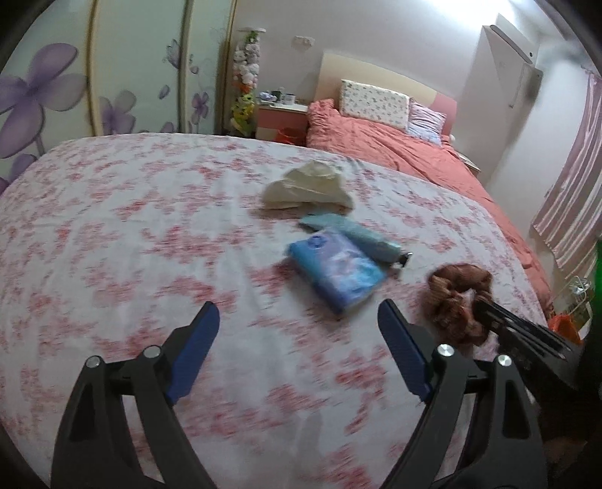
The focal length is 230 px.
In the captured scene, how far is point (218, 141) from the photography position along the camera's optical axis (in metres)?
0.360

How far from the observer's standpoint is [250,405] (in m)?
0.116

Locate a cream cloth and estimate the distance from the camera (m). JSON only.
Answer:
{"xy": [309, 188], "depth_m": 0.245}

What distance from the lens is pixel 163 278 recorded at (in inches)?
6.50

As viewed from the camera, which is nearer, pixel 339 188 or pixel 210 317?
pixel 210 317

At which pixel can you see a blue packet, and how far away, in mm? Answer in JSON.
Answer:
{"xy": [335, 271], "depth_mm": 176}

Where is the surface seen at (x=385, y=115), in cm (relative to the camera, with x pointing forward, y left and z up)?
(171.8, -75.8, 115.2)

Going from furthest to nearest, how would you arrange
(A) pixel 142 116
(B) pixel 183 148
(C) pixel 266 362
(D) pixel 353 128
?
(D) pixel 353 128
(A) pixel 142 116
(B) pixel 183 148
(C) pixel 266 362

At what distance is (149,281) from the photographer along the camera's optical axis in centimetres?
16.0

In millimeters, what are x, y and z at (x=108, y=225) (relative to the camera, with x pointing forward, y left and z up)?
(189, 210, 22)

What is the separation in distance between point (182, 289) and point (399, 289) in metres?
0.192

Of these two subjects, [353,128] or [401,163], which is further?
[353,128]

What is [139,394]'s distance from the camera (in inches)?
1.80

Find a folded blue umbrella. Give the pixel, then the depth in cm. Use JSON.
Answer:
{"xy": [361, 237], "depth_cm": 22.0}

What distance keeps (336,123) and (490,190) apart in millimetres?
2548

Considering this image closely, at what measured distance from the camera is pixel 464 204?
0.389m

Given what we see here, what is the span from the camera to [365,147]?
121.9cm

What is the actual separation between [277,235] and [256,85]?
7.016 feet

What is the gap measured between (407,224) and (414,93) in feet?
7.413

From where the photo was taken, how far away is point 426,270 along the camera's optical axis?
9.01 inches
